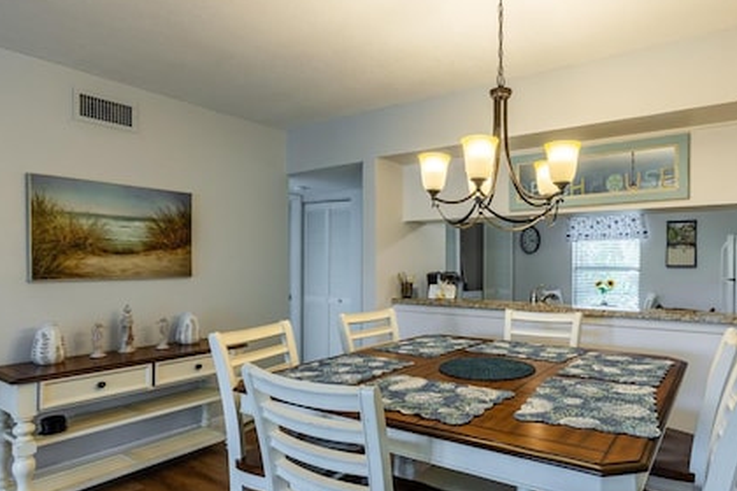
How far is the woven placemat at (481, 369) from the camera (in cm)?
193.4
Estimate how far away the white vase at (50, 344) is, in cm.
253.7
